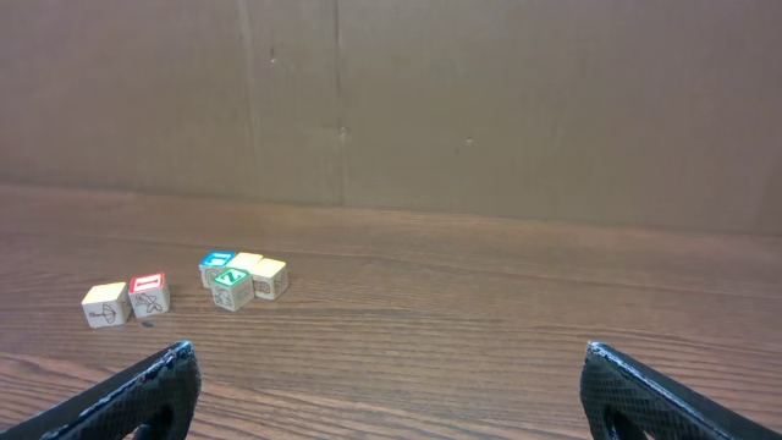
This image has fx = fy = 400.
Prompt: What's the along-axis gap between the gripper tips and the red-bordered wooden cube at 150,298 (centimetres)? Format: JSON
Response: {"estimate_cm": 25.1}

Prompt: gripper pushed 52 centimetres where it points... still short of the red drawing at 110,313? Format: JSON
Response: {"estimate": false}

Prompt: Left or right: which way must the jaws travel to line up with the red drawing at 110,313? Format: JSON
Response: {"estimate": "left"}

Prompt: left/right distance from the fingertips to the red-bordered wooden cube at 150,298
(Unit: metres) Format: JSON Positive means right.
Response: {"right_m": -0.238}

